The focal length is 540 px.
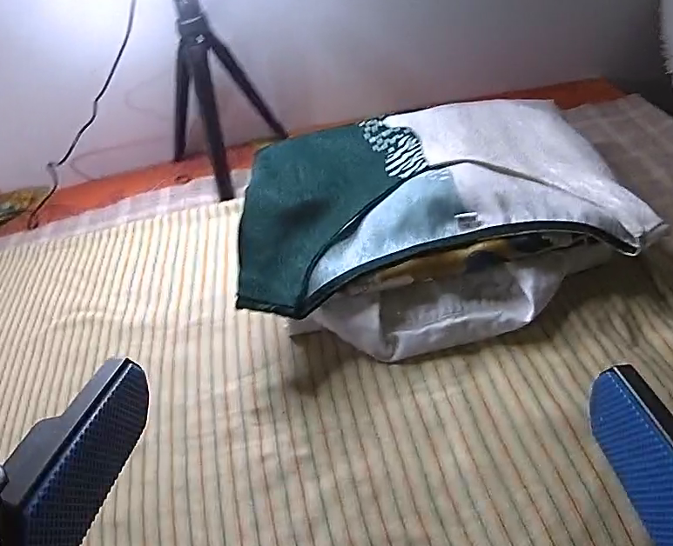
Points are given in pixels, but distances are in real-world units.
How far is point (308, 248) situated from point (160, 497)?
0.185 m

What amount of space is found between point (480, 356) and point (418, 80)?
0.373 m

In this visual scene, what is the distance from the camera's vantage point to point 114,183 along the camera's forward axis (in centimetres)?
58.4

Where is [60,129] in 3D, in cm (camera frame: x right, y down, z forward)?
(-32.1, -15.8, 55.1)

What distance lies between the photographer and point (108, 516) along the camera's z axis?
280 mm

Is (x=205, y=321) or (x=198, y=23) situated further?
(x=198, y=23)

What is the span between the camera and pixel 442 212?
1.135 feet

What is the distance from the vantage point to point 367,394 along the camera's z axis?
1.053 feet

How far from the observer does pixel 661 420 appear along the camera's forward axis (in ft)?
0.265

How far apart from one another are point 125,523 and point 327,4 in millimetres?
499

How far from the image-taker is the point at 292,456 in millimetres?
296

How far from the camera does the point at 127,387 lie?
0.099 meters

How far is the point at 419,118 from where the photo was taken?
1.435ft

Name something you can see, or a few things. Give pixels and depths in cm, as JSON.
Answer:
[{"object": "small tripod", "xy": [201, 82], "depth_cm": 47.6}, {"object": "yellow striped sheet", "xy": [276, 490], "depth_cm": 28.1}]

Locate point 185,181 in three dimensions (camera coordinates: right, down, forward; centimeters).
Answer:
(-16.1, -9.6, 55.7)

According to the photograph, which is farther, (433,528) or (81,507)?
(433,528)

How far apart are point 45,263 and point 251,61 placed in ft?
0.985
